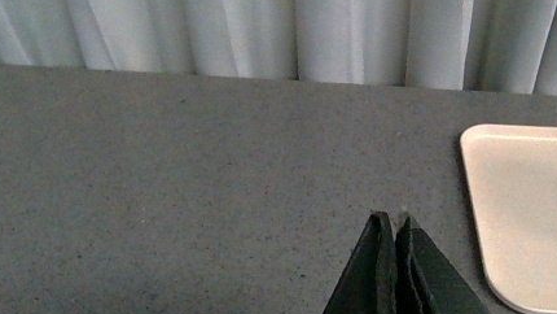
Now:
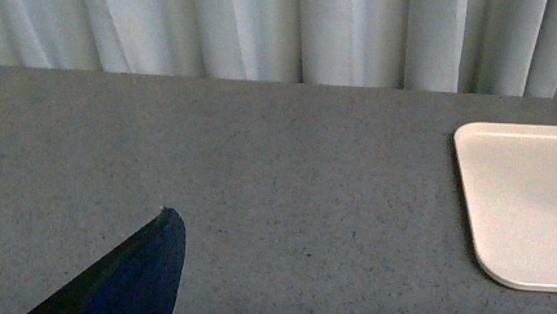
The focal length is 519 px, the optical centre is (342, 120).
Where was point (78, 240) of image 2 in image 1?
[52, 260]
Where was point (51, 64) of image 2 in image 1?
[30, 60]
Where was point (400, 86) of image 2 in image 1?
[402, 81]
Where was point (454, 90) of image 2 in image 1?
[459, 87]
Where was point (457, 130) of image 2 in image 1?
[464, 133]
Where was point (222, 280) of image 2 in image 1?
[207, 306]
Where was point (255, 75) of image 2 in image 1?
[248, 71]
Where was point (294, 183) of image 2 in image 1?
[288, 193]
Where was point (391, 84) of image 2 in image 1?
[393, 80]
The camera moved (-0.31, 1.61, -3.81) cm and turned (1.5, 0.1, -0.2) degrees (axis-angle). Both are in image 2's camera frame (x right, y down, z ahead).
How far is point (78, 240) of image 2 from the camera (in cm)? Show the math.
In image 1: (52, 260)
Lens distortion: small
Corrected for the turn = (52, 260) rotated by (-1.5, -0.1, 0.2) degrees = (48, 274)
Disparity in y = 274 − 240 = 34 px
Pixels from centre = 274 − 120 = 154 px
Depth = (focal length × move down − pixels from centre × move ahead) ÷ disparity = (519 × 1.61 − 154 × (-3.81)) ÷ 34 = (835.59 − (-586.74)) ÷ 34 = 1422.33 ÷ 34 = 41.8 cm
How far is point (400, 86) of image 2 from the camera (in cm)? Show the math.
In image 1: (402, 81)
Lens distortion: small
Corrected for the turn = (402, 81) rotated by (-1.5, -0.1, 0.2) degrees = (401, 95)
Disparity in y = 95 − 86 = 9 px, too small to triangulate
Depth by eye ≈ 69.0 cm
